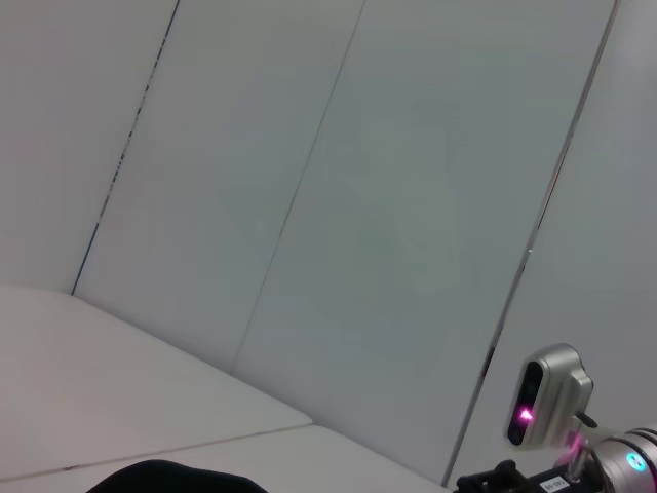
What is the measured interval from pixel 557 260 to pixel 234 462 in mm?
485

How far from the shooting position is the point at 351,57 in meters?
1.004

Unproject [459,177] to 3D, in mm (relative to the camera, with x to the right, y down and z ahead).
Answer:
(199, -106, 902)

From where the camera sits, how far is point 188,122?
1.129m

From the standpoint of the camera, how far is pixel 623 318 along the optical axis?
0.790 meters

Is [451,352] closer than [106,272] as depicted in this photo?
Yes

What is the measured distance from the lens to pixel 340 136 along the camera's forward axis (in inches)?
39.17

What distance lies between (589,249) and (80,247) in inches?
34.11

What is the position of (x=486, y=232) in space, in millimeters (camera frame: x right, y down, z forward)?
(230, -25, 876)

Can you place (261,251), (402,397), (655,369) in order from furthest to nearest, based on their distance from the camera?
1. (261,251)
2. (402,397)
3. (655,369)

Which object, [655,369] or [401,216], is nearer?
[655,369]

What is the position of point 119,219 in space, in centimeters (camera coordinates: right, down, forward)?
(-37.5, -5.9, 117.1)

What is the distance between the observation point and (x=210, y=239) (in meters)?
1.079

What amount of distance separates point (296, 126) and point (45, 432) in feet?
2.060

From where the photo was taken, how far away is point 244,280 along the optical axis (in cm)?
103.9

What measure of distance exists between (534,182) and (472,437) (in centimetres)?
35.6

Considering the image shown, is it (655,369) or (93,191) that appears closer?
(655,369)

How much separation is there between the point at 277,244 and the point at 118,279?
33.5 centimetres

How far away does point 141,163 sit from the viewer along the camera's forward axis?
1.165m

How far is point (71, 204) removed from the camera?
1121mm

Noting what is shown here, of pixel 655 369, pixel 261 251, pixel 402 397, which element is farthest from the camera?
pixel 261 251

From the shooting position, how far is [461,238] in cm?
89.0

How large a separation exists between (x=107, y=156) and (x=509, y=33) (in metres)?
0.722
